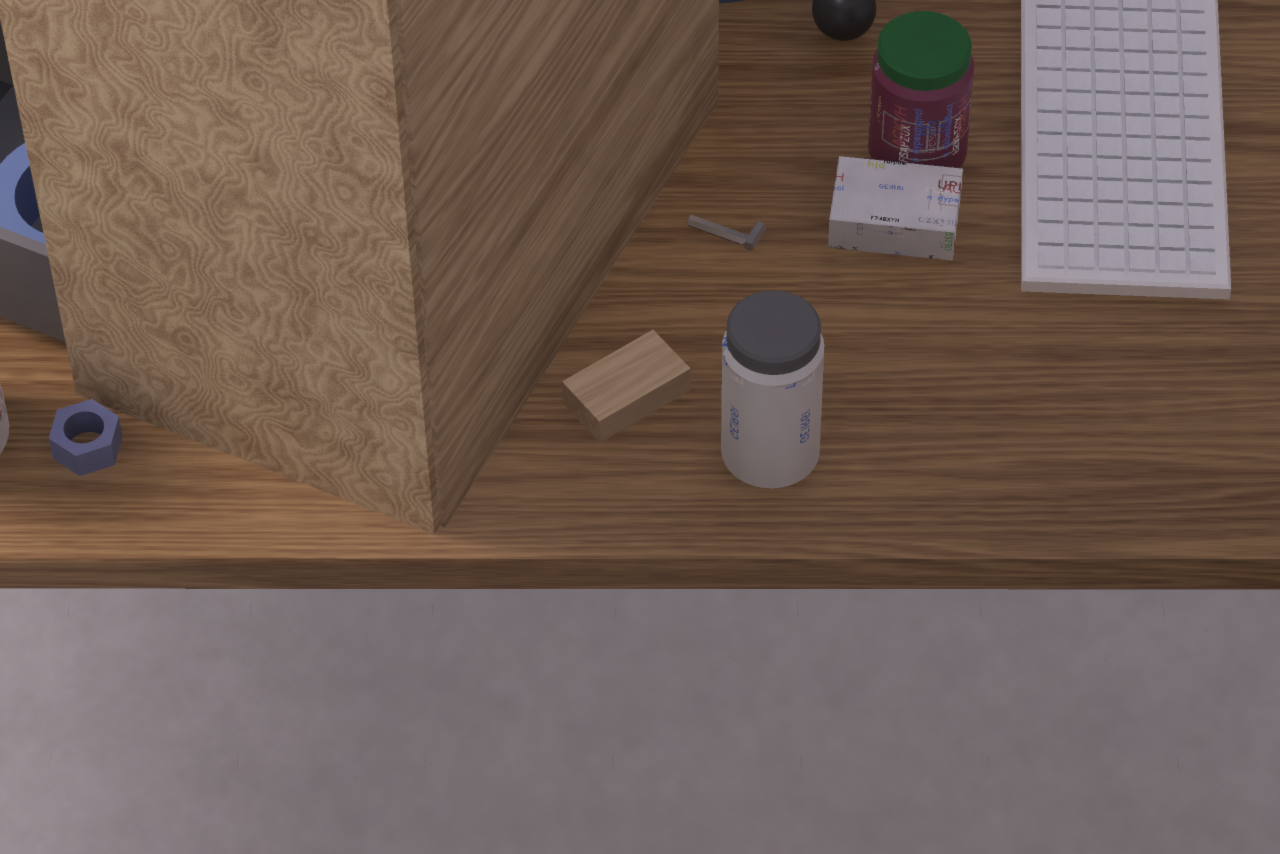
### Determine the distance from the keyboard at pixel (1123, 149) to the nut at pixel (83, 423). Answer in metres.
The real-world distance between the keyboard at pixel (1123, 149) and the nut at pixel (83, 423) is approximately 0.69 metres.

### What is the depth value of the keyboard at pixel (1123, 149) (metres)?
From the lens, the keyboard at pixel (1123, 149) is about 2.46 metres away.

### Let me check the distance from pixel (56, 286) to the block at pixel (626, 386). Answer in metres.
The straight-line distance between pixel (56, 286) and the block at pixel (626, 386) is 0.35 metres.

